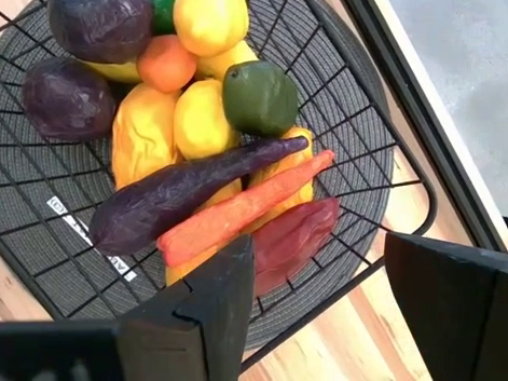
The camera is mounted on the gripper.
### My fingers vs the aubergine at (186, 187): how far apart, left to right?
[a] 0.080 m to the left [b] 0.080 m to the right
a

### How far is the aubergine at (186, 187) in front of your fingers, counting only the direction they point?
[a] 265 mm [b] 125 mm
b

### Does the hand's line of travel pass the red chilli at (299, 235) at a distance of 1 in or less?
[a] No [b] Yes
a

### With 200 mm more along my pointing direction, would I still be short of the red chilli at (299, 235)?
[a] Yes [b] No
b

